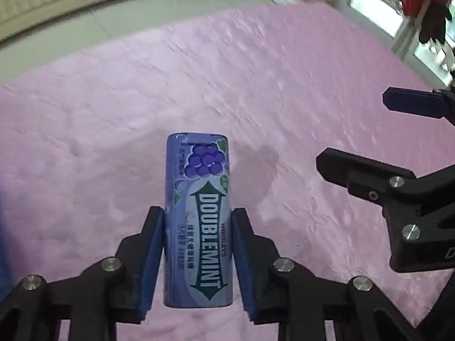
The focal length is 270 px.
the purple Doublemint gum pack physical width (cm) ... 3
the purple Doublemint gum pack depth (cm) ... 11
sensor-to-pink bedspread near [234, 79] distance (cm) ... 38
